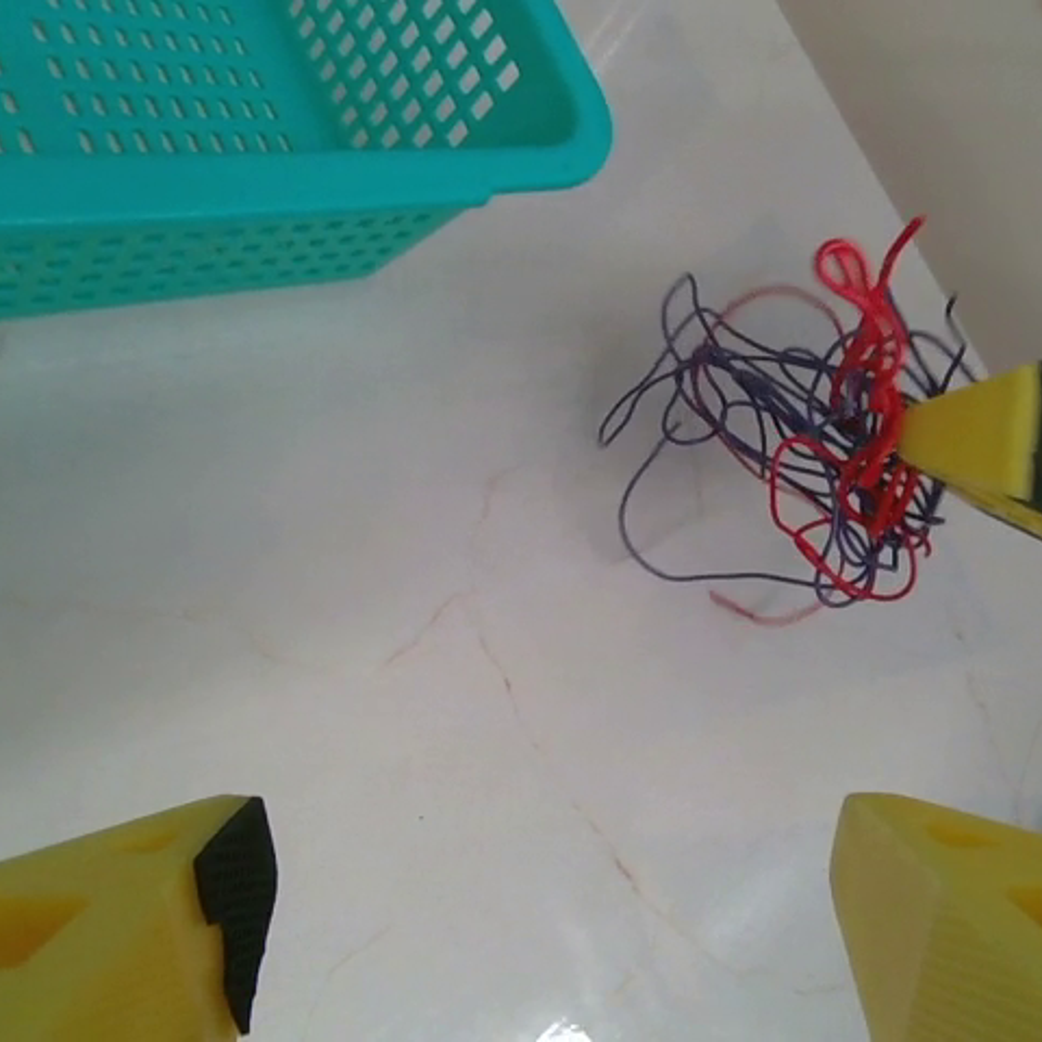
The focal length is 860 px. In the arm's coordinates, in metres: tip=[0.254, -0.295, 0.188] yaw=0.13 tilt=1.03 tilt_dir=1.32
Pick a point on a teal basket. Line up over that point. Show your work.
Teal basket: at (11, 174)
Where the gripper would land: (208, 905)
Offset right in the image ≈ -0.079 m
Offset up in the image ≈ 0.119 m
Image right, in the arm's axes = (cos(yaw), sin(yaw)) = (cos(0.13), sin(0.13)) = (0.992, 0.130)
Image up, in the arm's axes = (-sin(yaw), cos(yaw)) = (-0.130, 0.992)
Move = offset right × image right + offset up × image up = -0.079 × (0.992, 0.130) + 0.119 × (-0.130, 0.992) = (-0.094, 0.108) m
New position = tip + move = (0.254, -0.295) + (-0.094, 0.108) = (0.160, -0.187) m
Length of the move = √((-0.094)² + 0.108²) = 0.143 m
Lined up to begin with (within 0.02 m)? 0.143 ≥ 0.02, so no
